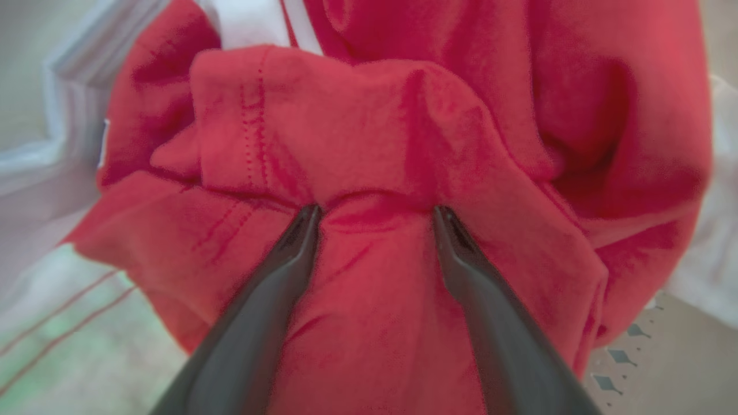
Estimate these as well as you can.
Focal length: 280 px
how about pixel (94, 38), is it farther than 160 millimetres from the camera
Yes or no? No.
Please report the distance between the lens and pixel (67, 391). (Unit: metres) 0.090 metres.
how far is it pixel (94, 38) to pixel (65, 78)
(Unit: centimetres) 1.3 centimetres.
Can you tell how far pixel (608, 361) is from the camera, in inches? 4.5 inches.
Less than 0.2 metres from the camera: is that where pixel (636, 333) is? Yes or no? Yes.
